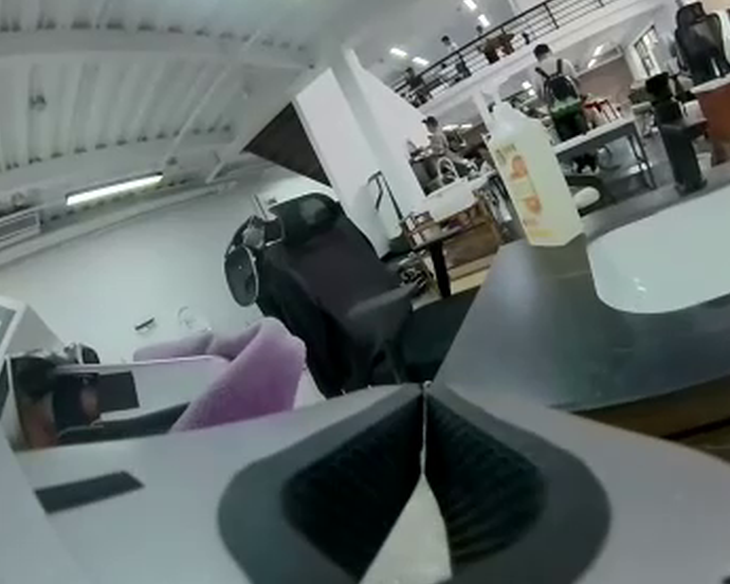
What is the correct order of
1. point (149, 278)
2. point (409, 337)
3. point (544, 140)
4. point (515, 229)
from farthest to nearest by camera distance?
point (149, 278) > point (515, 229) > point (409, 337) > point (544, 140)

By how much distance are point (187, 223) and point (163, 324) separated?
63.23 inches

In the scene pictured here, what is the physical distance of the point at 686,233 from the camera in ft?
0.941

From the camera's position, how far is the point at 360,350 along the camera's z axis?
119.8 cm

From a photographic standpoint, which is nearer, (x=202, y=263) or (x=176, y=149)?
(x=176, y=149)

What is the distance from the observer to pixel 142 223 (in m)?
4.443

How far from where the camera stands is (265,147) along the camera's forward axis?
4664mm

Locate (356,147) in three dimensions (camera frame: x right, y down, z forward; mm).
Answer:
(-152, -1876, 3914)

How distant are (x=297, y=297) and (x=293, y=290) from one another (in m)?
0.027

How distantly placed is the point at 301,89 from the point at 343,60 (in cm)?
80.4

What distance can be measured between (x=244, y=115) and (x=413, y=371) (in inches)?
160.12

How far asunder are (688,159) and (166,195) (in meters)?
5.668

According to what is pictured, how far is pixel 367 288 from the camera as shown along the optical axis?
1344 mm

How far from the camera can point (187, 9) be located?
1705 millimetres

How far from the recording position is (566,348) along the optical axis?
0.908ft

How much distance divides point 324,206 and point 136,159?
10.783ft

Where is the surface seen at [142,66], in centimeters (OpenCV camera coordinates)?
(-197.4, -176.5, 208.2)

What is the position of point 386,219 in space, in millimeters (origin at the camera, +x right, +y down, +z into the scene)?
(256, -913, 3950)

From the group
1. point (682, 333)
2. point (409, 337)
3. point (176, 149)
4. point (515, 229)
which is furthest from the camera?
point (176, 149)

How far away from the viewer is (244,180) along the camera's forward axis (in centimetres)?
560.3

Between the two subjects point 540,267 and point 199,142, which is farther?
point 199,142

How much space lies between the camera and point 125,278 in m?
4.262
